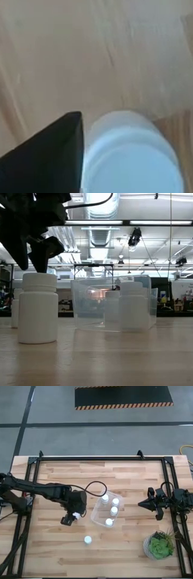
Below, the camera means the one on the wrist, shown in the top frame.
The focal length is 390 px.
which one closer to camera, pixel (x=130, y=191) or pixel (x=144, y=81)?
pixel (x=130, y=191)
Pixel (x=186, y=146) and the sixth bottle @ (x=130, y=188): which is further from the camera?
pixel (x=186, y=146)
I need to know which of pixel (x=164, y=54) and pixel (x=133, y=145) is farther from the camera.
pixel (x=164, y=54)
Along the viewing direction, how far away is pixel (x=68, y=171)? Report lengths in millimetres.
90mm
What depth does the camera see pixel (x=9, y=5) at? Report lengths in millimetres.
220mm
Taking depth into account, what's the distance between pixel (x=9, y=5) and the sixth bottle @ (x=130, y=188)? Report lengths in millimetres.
124mm
